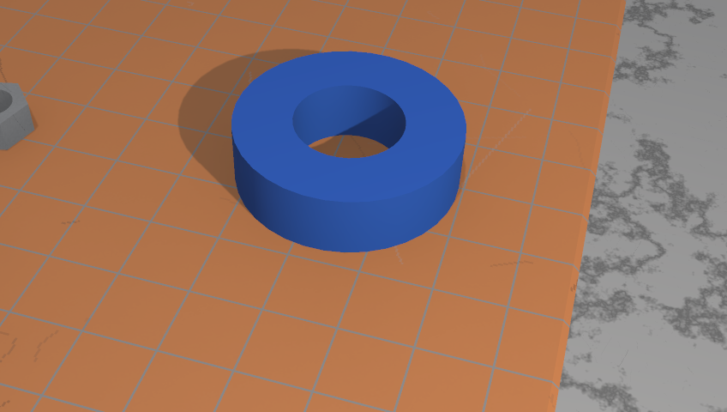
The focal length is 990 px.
When the spot at pixel (x=252, y=127) and the spot at pixel (x=708, y=95) are compared by distance to the camera, the closer is the spot at pixel (x=252, y=127).
When the spot at pixel (x=454, y=132) and the spot at pixel (x=637, y=134) are compared by distance to the camera, the closer is the spot at pixel (x=454, y=132).
When the spot at pixel (x=666, y=231) and the spot at pixel (x=417, y=76) are compared by distance to the camera, the closer is the spot at pixel (x=417, y=76).
Going straight from the spot at pixel (x=637, y=134) to the spot at pixel (x=666, y=231) covers 21.9 centimetres.
The spot at pixel (x=356, y=231) is at a depth of 26.2 centimetres.
